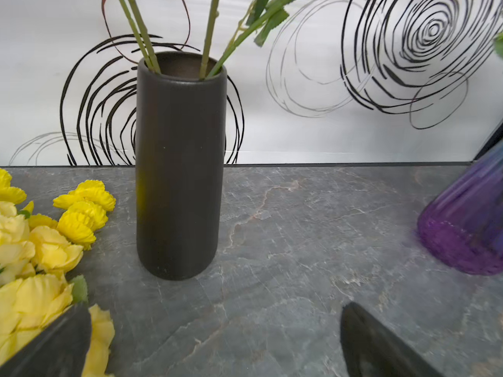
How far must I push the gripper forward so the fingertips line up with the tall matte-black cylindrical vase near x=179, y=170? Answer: 127 millimeters.
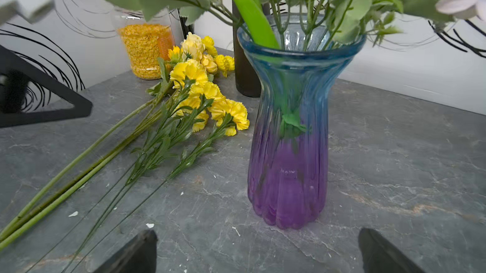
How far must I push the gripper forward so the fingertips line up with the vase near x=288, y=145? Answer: 106 millimeters.
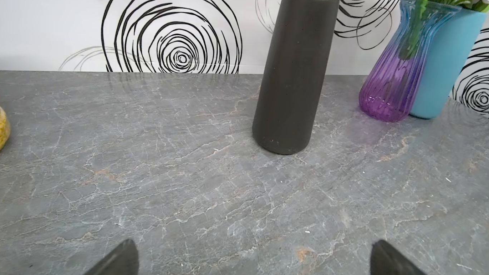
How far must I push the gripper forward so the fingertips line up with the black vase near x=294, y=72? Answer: 231 millimeters.
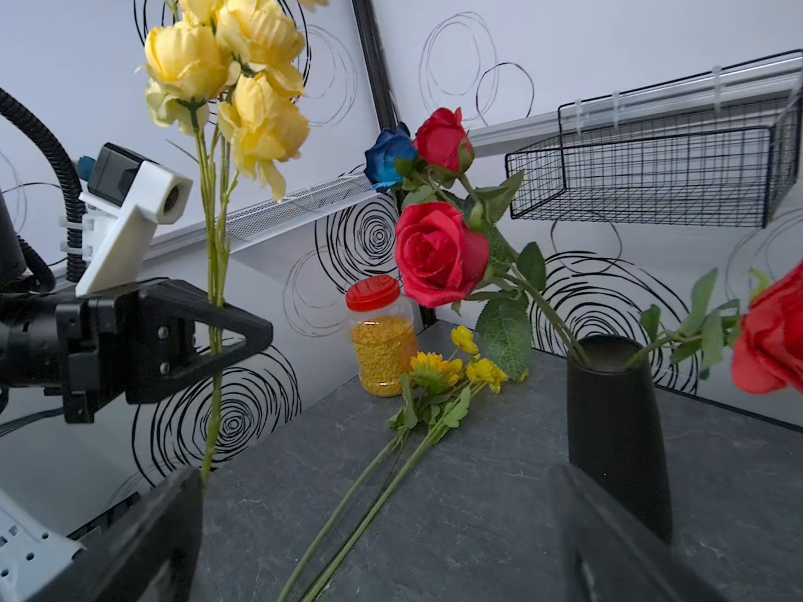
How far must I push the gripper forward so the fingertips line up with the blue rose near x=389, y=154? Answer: 322 millimeters.
